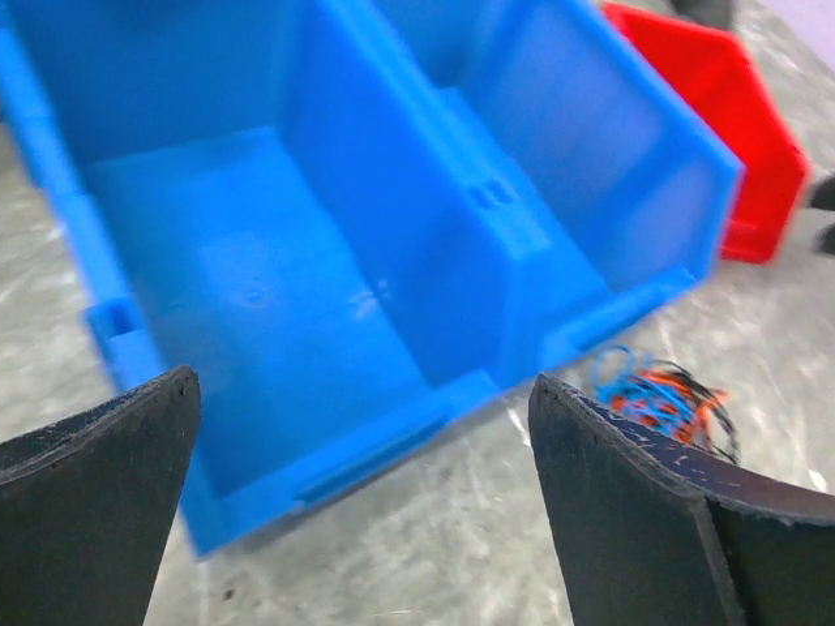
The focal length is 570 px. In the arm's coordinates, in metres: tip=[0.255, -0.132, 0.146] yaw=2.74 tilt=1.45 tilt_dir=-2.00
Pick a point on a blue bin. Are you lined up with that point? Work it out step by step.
Blue bin: at (385, 194)
Where the gripper would land if lowered vertically: (315, 468)
Error right in the picture ~ 0.021 m
Error up in the picture ~ 0.133 m
Picture right, in the arm's axes = (cos(yaw), sin(yaw)) = (cos(2.74), sin(2.74)) = (-0.920, 0.391)
Picture up, in the arm's axes = (-sin(yaw), cos(yaw)) = (-0.391, -0.920)
Move = error right * picture right + error up * picture up = 0.021 * (-0.920, 0.391) + 0.133 * (-0.391, -0.920) = (-0.071, -0.114) m
Target = tip + move = (0.255, -0.132) + (-0.071, -0.114) = (0.184, -0.246) m
Distance to move = sqrt((-0.071)**2 + (-0.114)**2) = 0.134 m
Lined up (within 0.02 m)? 0.134 >= 0.02, so no
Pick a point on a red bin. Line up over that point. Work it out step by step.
Red bin: at (697, 55)
Where the gripper would land if lowered vertically: (315, 468)
Error right in the picture ~ 0.268 m
Error up in the picture ~ 0.340 m
Picture right, in the arm's axes = (cos(yaw), sin(yaw)) = (cos(2.74), sin(2.74)) = (-0.920, 0.391)
Picture up, in the arm's axes = (-sin(yaw), cos(yaw)) = (-0.391, -0.920)
Move = error right * picture right + error up * picture up = 0.268 * (-0.920, 0.391) + 0.340 * (-0.391, -0.920) = (-0.380, -0.208) m
Target = tip + move = (0.255, -0.132) + (-0.380, -0.208) = (-0.125, -0.340) m
Distance to move = sqrt((-0.380)**2 + (-0.208)**2) = 0.433 m
Lined up before moving (within 0.02 m)? 0.433 >= 0.02, so no
